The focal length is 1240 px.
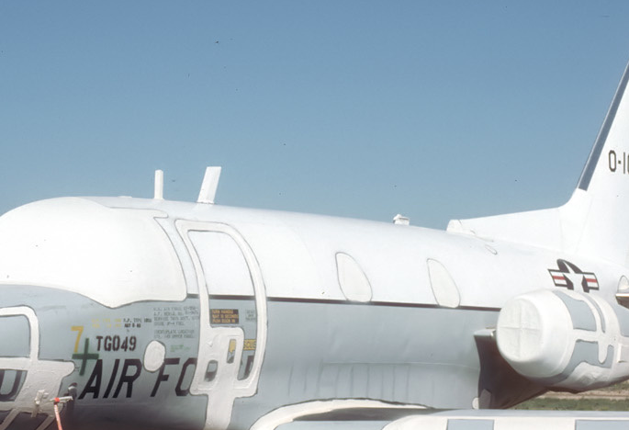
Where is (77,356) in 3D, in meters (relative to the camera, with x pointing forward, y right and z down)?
(10.31, -1.91, 1.15)

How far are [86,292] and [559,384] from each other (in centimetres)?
622

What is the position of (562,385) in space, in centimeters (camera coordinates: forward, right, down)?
(1439, 292, 201)

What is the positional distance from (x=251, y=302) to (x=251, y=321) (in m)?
0.18

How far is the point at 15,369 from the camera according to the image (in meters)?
9.90

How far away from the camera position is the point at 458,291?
14.3 meters

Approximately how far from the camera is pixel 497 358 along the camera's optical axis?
14.7m

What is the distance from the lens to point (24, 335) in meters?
9.99

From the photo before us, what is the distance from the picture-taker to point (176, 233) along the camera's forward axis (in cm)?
1160

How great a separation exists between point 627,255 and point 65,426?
10.3 m

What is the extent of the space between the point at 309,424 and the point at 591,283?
661 centimetres

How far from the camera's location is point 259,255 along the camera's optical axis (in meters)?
12.2

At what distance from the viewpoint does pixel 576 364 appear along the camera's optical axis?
14043 mm

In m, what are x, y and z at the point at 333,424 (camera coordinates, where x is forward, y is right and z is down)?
(11.64, 0.18, 1.97)

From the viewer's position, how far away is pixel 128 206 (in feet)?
38.0

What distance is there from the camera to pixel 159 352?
1090 centimetres

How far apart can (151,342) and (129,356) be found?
10.2 inches

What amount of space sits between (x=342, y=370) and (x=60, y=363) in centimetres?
348
